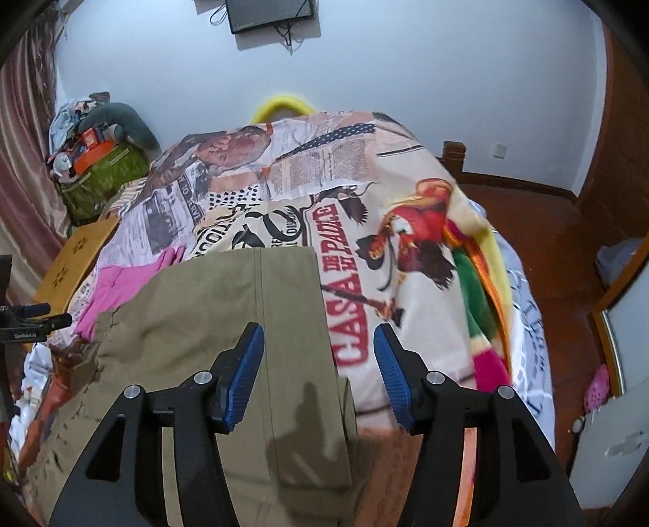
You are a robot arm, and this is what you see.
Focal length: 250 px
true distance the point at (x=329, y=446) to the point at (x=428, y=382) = 12.5 cm
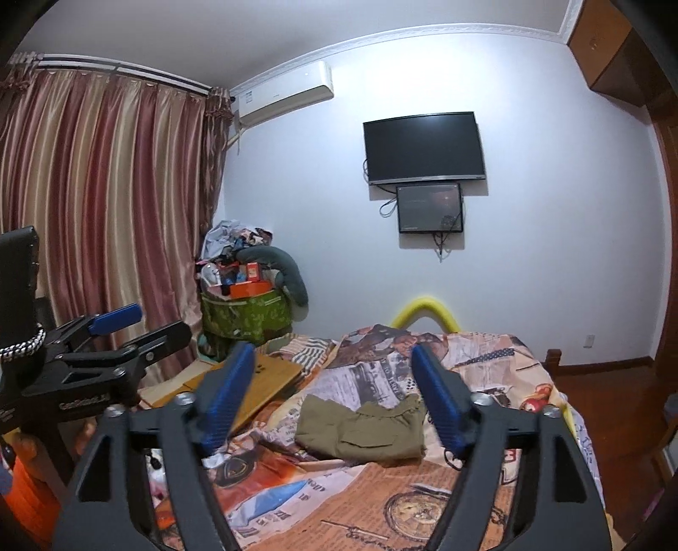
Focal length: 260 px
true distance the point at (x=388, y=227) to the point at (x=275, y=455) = 145.5 cm
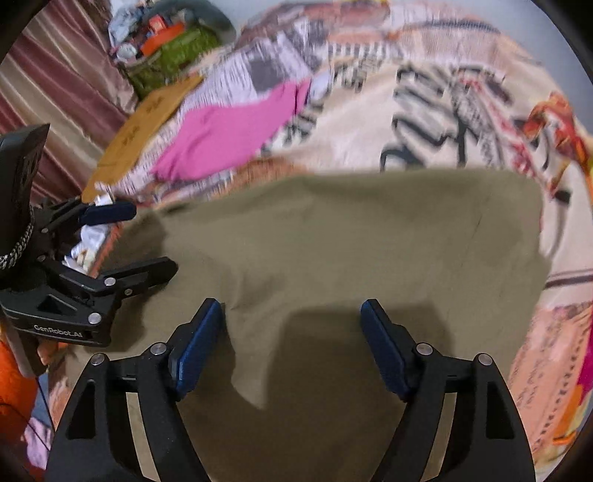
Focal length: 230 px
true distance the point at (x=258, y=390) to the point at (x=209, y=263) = 8.3 cm
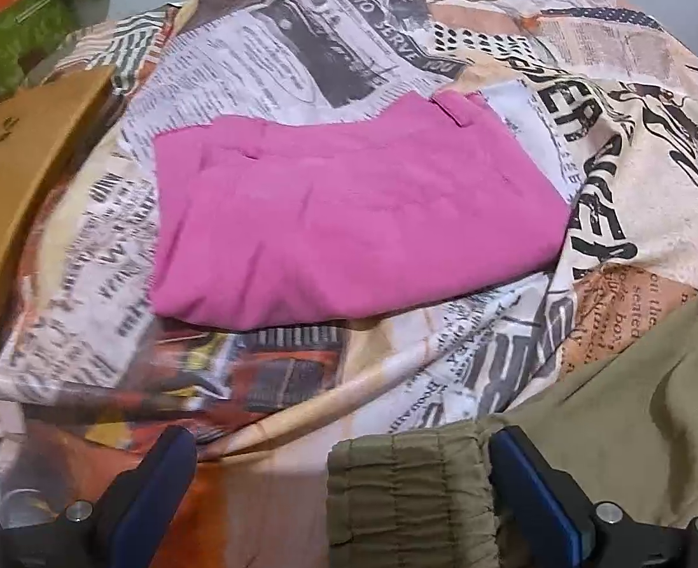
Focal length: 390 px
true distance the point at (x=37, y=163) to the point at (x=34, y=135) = 7.5 cm
